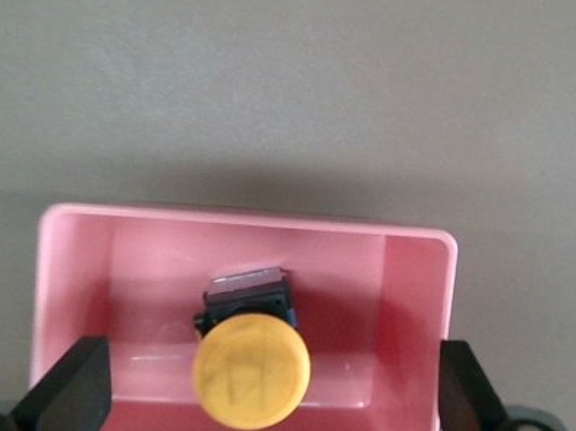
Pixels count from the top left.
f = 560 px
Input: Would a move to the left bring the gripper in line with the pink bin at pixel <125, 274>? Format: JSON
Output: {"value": true}
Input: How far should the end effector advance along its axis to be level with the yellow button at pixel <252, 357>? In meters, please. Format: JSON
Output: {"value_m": 0.02}
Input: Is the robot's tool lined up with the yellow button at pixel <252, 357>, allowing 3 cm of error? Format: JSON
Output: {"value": true}
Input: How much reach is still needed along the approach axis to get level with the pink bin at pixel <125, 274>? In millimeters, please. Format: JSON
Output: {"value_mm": 91}
